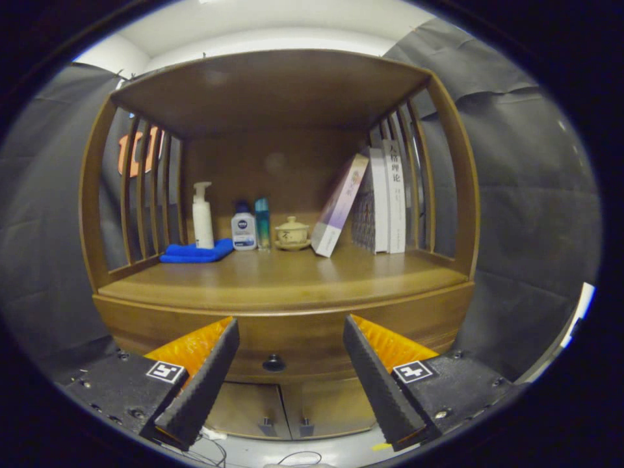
**what depth is the surface at x=298, y=111 at
(Unit: inches) Digits only.**
16.1

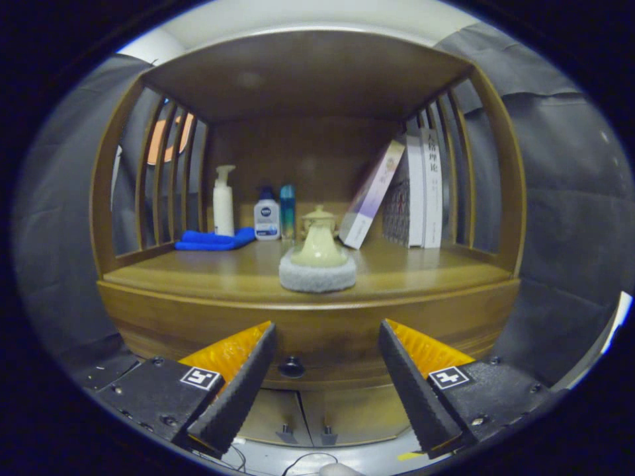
**what depth is the surface at x=249, y=190 at
(Unit: inches) Digits only.**
19.9

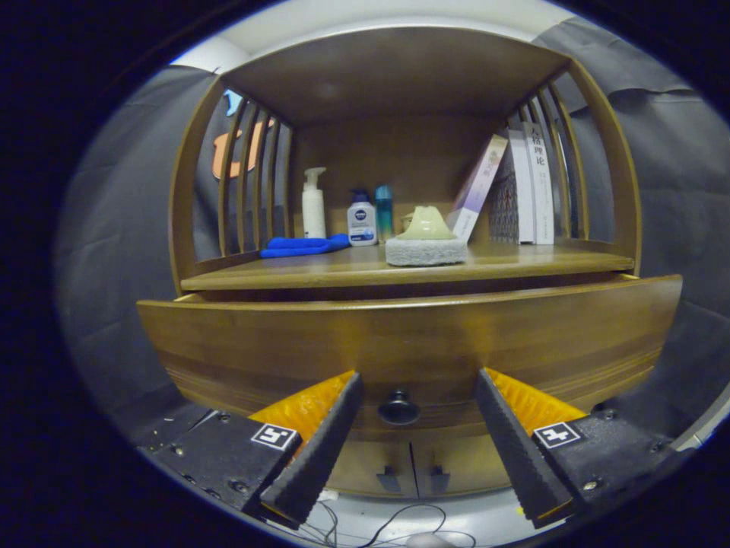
**what depth is the surface at x=501, y=383 at
(Unit: inches) Digits only.**
4.3

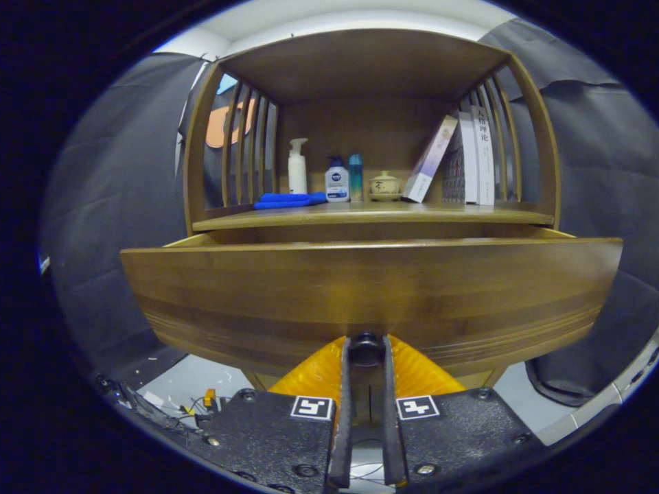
**what depth is the surface at x=452, y=319 at
(Unit: inches) Digits only.**
5.0

